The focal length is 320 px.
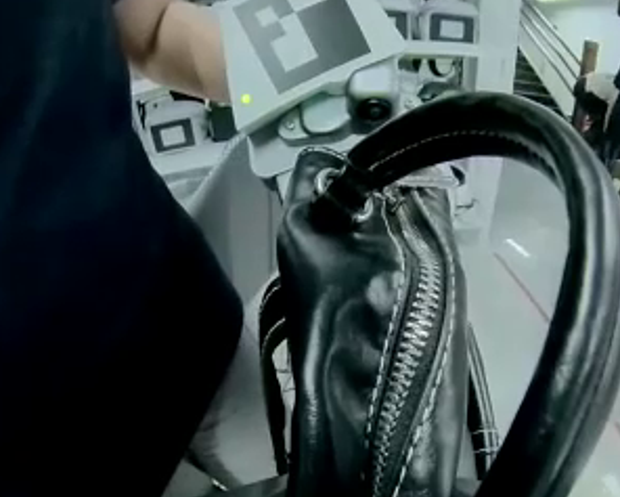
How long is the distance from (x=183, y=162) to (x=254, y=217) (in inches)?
40.64

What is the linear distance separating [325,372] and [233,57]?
0.524 feet

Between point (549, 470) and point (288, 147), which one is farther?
point (288, 147)

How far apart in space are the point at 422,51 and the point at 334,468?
1.631 meters

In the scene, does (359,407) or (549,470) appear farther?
(359,407)

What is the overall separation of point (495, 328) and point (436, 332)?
1.359m

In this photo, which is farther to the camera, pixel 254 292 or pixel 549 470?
pixel 254 292

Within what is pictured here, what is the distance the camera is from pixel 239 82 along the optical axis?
161mm

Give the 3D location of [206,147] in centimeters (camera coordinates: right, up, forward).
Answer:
(-54.2, 52.9, 168.6)

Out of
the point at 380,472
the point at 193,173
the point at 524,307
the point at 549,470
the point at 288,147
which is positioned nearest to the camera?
the point at 549,470

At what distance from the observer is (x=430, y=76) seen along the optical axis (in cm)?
186.5

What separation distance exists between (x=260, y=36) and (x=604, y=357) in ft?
0.611

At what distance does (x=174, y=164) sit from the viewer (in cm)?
158.2

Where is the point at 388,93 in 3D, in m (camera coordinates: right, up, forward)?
(0.036, 0.078, 0.153)

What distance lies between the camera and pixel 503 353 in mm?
1052

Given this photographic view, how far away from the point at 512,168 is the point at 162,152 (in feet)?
9.424

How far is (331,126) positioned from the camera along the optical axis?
173 mm

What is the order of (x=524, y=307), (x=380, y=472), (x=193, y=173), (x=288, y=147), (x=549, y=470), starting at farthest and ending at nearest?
(x=193, y=173), (x=524, y=307), (x=288, y=147), (x=380, y=472), (x=549, y=470)

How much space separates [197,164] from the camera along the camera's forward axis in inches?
59.90

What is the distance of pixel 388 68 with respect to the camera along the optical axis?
15.4 centimetres

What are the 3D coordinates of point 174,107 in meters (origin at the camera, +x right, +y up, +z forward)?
(-0.697, 0.729, 1.616)

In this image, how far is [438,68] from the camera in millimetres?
1859

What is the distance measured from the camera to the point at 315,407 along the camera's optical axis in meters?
0.077
